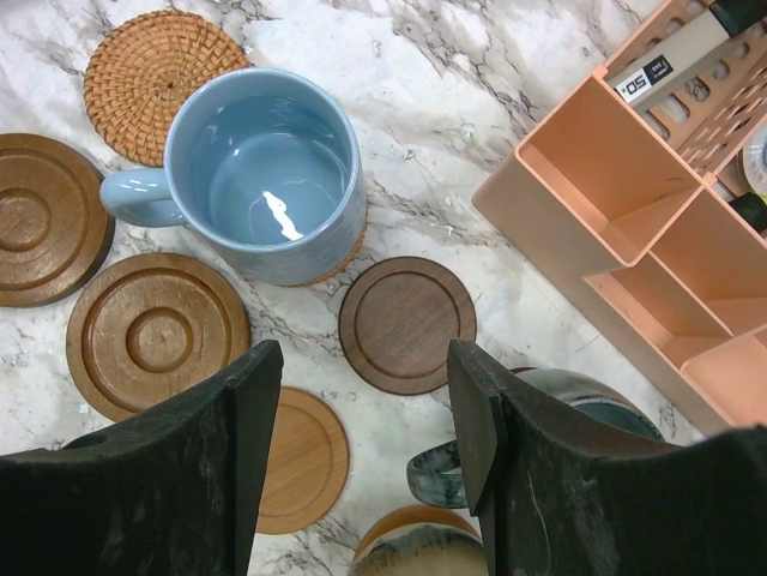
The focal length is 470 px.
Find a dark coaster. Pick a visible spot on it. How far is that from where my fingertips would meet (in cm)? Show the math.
Where the fingertips would meet: at (364, 348), depth ≈ 14.9 cm
Dark coaster: at (408, 324), depth ≈ 30.6 cm
Ahead = object depth − fingertip depth = 30.6 − 14.9 = 15.7 cm
Right of the fingertips ≈ 2.1 cm
Down from the fingertips ≈ 0.4 cm
Total distance = √(ahead² + right² + down²) = √(15.7² + 2.1² + 0.4²) = 15.8 cm
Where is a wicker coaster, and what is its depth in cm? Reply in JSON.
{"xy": [156, 79], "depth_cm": 30.8}
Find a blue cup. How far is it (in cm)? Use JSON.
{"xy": [264, 175], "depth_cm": 30.0}
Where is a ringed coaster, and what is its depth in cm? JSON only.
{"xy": [156, 336], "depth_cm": 29.4}
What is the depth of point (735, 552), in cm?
3.6
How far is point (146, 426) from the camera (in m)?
0.081
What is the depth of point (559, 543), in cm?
6.5
